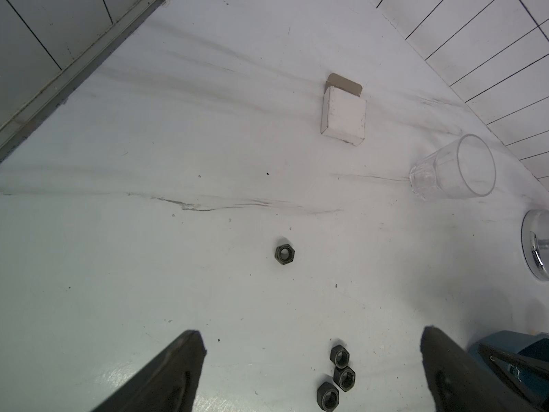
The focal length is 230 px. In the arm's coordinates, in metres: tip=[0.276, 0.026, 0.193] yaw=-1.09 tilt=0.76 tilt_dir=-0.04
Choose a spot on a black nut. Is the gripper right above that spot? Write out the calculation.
Black nut: pixel (326, 392)
Going straight down, the gripper lands at: (233, 282)
Gap right in the image ~ 0.109 m
Gap up in the image ~ -0.120 m
Image right, in the arm's axes = (cos(yaw), sin(yaw)) = (cos(-1.09), sin(-1.09)) = (0.462, -0.887)
Image up, in the arm's axes = (-sin(yaw), cos(yaw)) = (0.887, 0.462)
Move = gap right * image right + gap up * image up = 0.109 * (0.462, -0.887) + (-0.120) * (0.887, 0.462) = (-0.056, -0.152) m
Target = tip + move = (0.276, 0.026) + (-0.056, -0.152) = (0.220, -0.126) m
Distance to move = sqrt((-0.056)**2 + (-0.152)**2) = 0.162 m
Lined up (within 0.02 m)? 0.162 >= 0.02, so no
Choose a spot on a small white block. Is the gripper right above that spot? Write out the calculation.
Small white block: pixel (345, 107)
Going straight down, the gripper lands at: (233, 282)
Gap right in the image ~ 0.140 m
Gap up in the image ~ 0.217 m
Image right, in the arm's axes = (cos(yaw), sin(yaw)) = (cos(-1.09), sin(-1.09)) = (0.462, -0.887)
Image up, in the arm's axes = (-sin(yaw), cos(yaw)) = (0.887, 0.462)
Move = gap right * image right + gap up * image up = 0.140 * (0.462, -0.887) + 0.217 * (0.887, 0.462) = (0.257, -0.024) m
Target = tip + move = (0.276, 0.026) + (0.257, -0.024) = (0.533, 0.002) m
Distance to move = sqrt(0.257**2 + (-0.024)**2) = 0.258 m
Lined up (within 0.02 m)? 0.258 >= 0.02, so no
